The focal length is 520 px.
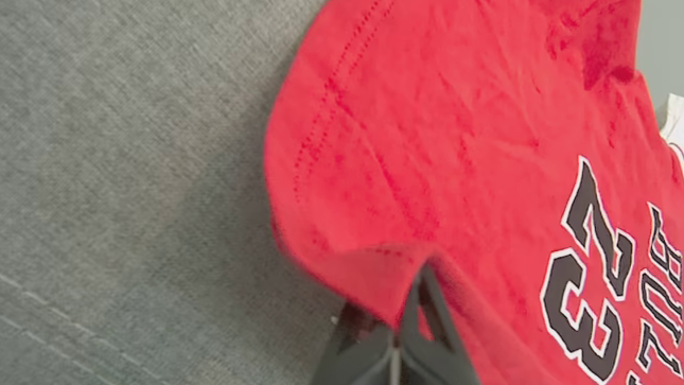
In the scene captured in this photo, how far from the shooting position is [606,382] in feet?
0.804

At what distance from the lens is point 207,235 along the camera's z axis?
0.450 feet

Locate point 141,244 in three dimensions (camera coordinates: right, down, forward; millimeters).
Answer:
(-49, 13, 130)

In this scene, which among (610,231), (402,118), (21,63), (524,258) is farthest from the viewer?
(610,231)

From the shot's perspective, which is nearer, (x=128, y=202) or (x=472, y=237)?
(x=128, y=202)

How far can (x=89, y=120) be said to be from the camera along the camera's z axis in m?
0.123

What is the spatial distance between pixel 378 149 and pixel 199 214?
6.2cm

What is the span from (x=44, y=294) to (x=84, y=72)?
0.052 metres

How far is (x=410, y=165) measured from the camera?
0.177 m

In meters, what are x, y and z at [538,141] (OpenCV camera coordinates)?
(0.088, -0.022, 0.229)

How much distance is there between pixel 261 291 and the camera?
0.145 metres

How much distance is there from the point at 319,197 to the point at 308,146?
1.5 centimetres

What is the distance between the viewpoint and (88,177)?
124 millimetres

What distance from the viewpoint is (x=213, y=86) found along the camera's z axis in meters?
0.138

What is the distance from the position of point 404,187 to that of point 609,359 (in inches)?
6.56

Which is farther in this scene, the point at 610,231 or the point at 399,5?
the point at 610,231

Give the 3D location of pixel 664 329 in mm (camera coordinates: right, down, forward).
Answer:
(203, 86, 304)

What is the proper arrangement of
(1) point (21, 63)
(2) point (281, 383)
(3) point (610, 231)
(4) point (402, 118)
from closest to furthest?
(1) point (21, 63) → (2) point (281, 383) → (4) point (402, 118) → (3) point (610, 231)

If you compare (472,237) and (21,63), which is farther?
(472,237)

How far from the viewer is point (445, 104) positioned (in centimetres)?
19.3

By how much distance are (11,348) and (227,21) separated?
0.316ft

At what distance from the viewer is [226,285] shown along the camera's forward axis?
0.140 metres
